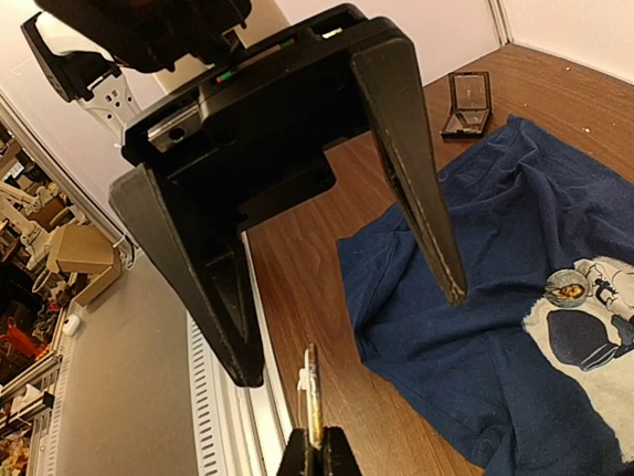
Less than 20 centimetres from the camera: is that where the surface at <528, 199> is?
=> no
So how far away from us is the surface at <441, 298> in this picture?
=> 36.9 centimetres
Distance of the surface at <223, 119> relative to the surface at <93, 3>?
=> 5.9 centimetres
